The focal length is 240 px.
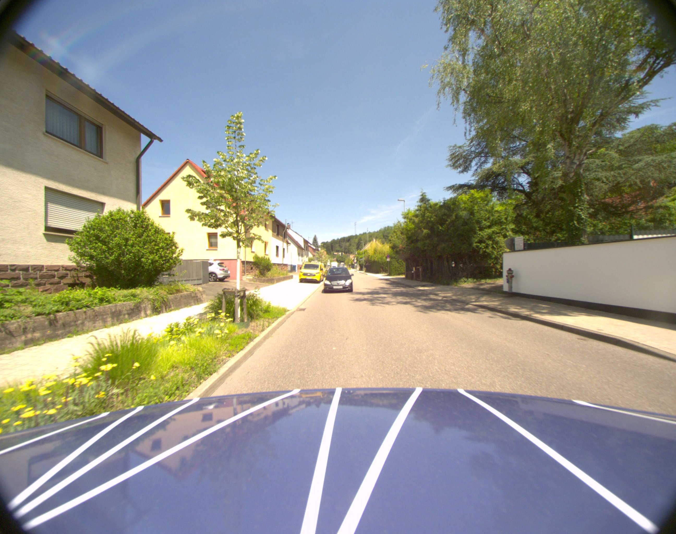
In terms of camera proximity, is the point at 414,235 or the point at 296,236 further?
the point at 296,236

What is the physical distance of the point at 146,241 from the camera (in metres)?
7.47

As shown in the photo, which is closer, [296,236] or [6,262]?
[6,262]

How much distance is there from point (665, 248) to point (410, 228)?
12.9 meters

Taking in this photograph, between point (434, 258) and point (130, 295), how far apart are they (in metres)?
16.2

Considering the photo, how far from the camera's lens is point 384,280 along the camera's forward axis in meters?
26.3

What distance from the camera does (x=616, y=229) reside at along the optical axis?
1382cm

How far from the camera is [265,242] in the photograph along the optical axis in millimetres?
26057

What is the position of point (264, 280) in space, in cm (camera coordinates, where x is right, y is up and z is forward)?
(-648, -90, 2048)

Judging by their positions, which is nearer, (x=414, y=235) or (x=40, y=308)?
(x=40, y=308)

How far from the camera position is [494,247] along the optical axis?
45.4 ft

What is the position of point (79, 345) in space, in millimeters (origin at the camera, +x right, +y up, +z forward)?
(-5349, -1564, 4889)

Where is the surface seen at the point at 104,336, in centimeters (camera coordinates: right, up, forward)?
(-545, -155, 552)

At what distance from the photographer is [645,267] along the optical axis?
5331 mm

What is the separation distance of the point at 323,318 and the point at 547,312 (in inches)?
264

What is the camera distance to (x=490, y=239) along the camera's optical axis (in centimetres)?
1386

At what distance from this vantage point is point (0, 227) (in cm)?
590

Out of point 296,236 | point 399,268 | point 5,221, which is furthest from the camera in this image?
point 296,236

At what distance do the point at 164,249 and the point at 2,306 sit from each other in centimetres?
391

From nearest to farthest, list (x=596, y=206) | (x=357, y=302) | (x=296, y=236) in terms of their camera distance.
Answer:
1. (x=357, y=302)
2. (x=596, y=206)
3. (x=296, y=236)

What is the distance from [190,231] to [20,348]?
18.1 meters

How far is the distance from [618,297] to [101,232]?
13.7 m

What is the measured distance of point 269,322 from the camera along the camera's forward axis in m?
6.61
